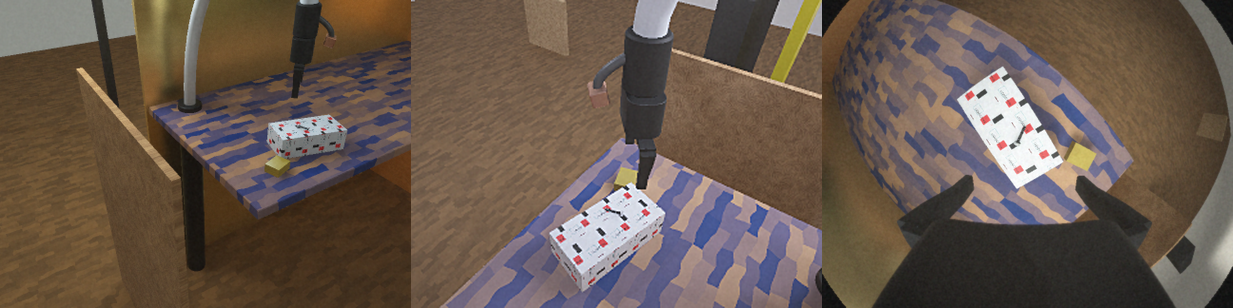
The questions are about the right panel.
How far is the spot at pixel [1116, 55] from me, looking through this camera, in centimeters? 100.0 cm
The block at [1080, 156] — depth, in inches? 12.0 in
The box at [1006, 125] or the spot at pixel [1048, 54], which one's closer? the box at [1006, 125]
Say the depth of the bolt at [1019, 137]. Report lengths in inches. 9.7 in
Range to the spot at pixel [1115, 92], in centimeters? 109.4 cm
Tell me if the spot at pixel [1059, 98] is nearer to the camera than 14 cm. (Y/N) N
